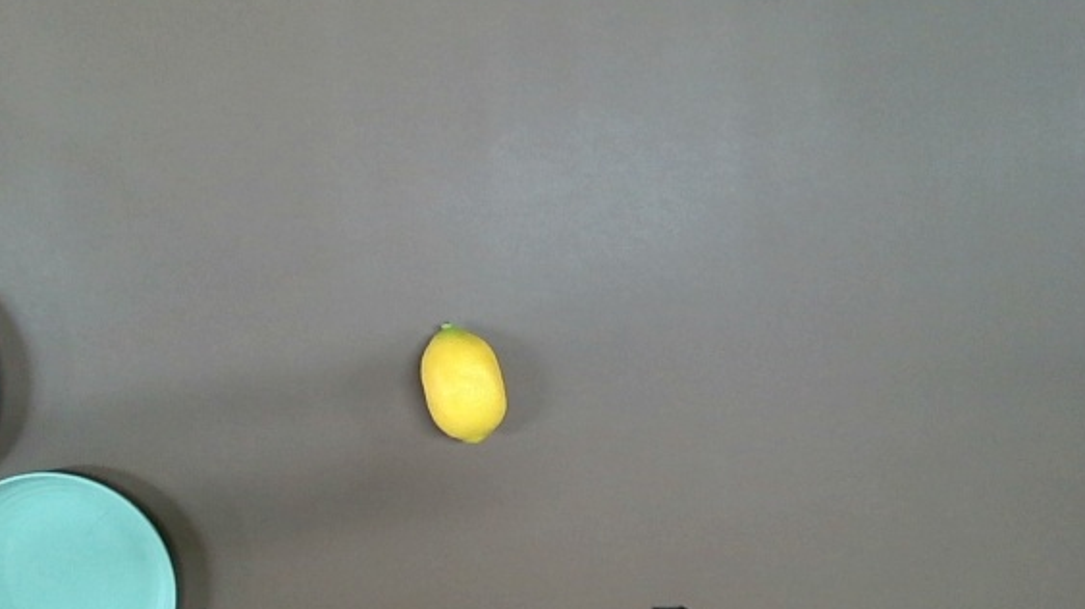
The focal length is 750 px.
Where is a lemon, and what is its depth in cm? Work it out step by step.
Location: (463, 382)
Edges: (450, 325), (476, 442)
Apparent size = √((476 - 450)² + (442 - 325)²) = 120 px
Physical size ≈ 8.8 cm
Depth = focal length × physical size / apparent size = 750 × 8.8 / 120 = 55.0 cm
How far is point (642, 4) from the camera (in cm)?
57.0
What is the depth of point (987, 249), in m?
0.590
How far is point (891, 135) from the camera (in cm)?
58.1
